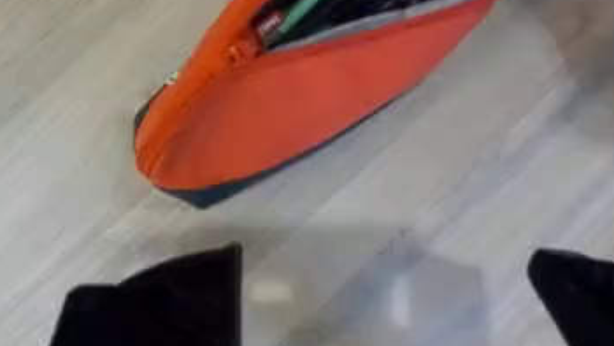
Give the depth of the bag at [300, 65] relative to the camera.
342 mm.
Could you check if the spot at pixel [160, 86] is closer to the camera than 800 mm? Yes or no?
Yes.
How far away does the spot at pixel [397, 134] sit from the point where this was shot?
428 mm.
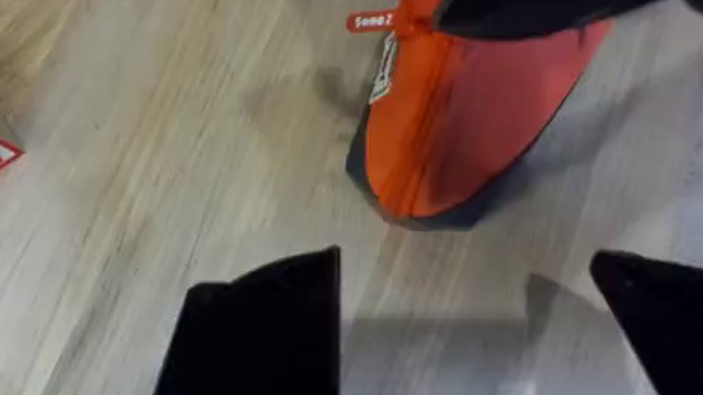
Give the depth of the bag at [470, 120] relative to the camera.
246 mm.
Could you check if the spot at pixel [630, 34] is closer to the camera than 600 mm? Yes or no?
Yes.
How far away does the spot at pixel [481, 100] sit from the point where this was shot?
244 mm.
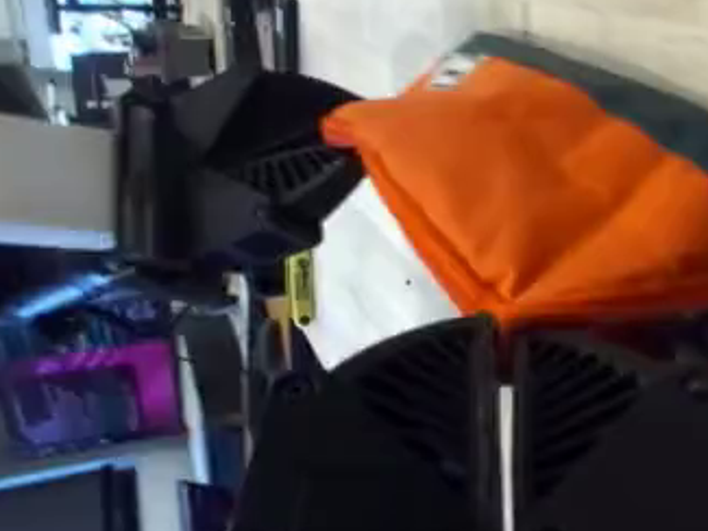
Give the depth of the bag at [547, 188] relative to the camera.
229 mm.
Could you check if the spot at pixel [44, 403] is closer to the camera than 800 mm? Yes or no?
No.
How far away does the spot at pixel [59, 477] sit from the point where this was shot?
3005 mm.
